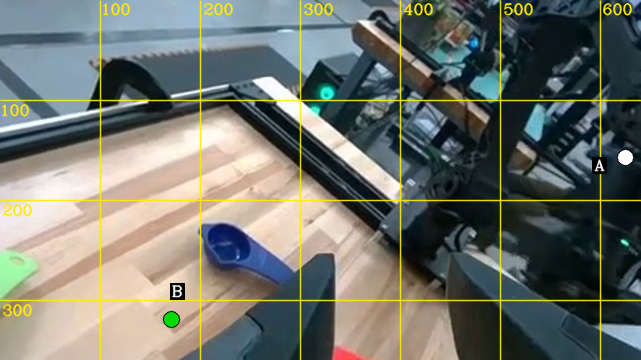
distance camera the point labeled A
approx. 42.8 cm
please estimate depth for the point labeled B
approx. 43.5 cm
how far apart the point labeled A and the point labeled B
approx. 44.2 cm
